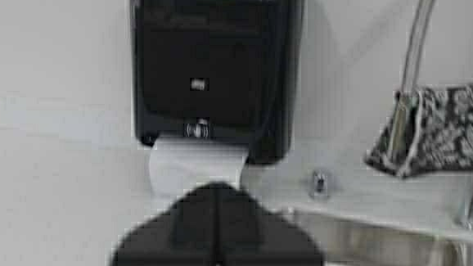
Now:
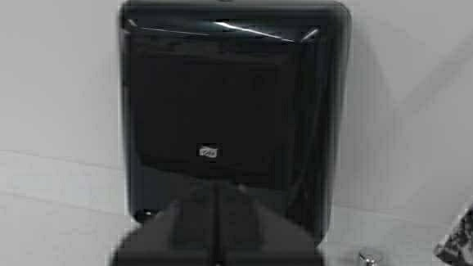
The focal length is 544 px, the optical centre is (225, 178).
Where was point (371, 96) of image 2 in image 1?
[322, 48]
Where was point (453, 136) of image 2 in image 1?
[384, 80]
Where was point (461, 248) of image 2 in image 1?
[381, 155]
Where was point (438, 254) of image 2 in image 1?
[366, 162]
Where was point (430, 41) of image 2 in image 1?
[366, 6]
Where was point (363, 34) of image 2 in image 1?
[316, 0]
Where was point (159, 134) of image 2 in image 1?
[160, 73]
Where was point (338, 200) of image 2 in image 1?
[298, 133]
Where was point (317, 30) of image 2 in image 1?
out of view
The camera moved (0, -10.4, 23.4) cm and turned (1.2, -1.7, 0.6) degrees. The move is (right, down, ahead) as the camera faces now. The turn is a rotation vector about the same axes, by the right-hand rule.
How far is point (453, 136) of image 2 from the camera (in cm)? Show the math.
Same point in image 1: (384, 80)
Lens distortion: small
Corrected for the turn = (384, 80) rotated by (-1.2, 1.7, -0.6) degrees = (400, 89)
Parallax in x = 400 - 453 = -53 px
Pixels from centre = 400 - 225 = 175 px
Depth = (focal length × move right - pixels from centre × move ahead) / parallax = (544 × 0 - 175 × 23.4) / (-53) = (0 - 4095) / (-53) = -4095 / (-53) = 77.3 cm
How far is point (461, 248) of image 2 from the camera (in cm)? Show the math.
Same point in image 1: (381, 155)
Lens distortion: small
Corrected for the turn = (381, 155) rotated by (-1.2, 1.7, -0.6) degrees = (398, 165)
Parallax in y = 165 - 248 = -83 px
Pixels from centre = 165 - 178 = -13 px
Depth = (focal length × move down - pixels from centre × move ahead) / parallax = (544 × (-10.4) - (-13) × 23.4) / (-83) = (-5657.6 - (-304.2)) / (-83) = -5353.4 / (-83) = 64.5 cm
